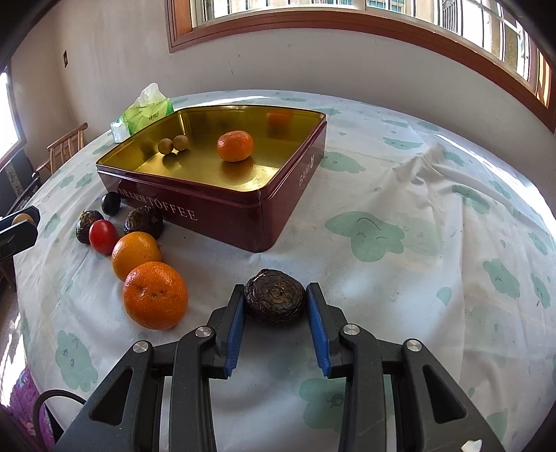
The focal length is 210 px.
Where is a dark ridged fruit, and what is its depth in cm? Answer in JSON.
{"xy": [274, 298], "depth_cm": 10.6}
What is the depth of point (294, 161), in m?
0.15
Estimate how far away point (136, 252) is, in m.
0.12
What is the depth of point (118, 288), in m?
0.13
